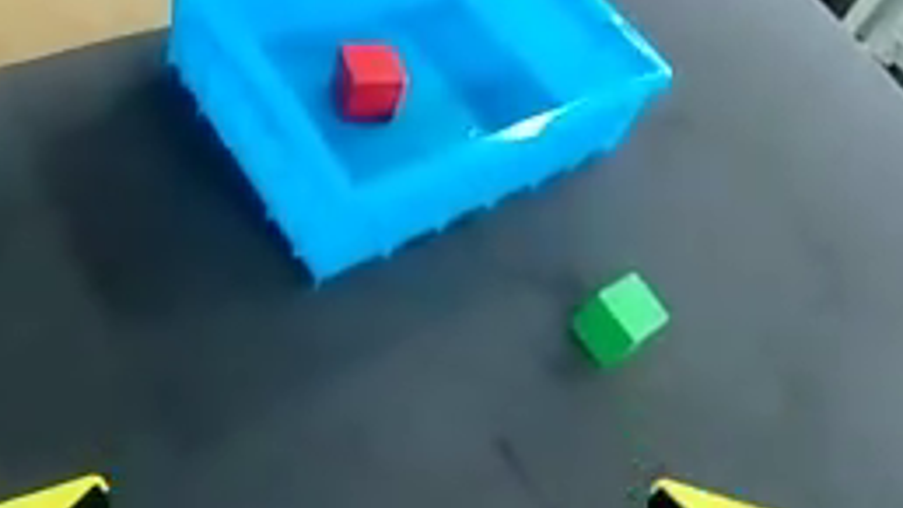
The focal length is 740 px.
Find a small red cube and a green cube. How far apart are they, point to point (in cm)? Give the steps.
Small red cube: pixel (369, 68), depth ≈ 37.0 cm
Green cube: pixel (628, 313), depth ≈ 32.7 cm
Offset across the image ≈ 17.1 cm
Depth offset = 37.0 - 32.7 = 4.3 cm
Straight-line distance = √(offset across the image² + depth offset²) = √(17.1² + 4.3²) = 17.6 cm
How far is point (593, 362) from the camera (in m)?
0.34
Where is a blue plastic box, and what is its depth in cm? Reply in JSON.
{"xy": [533, 75], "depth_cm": 45.5}
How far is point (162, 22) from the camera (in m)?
1.45
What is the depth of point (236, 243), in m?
0.33
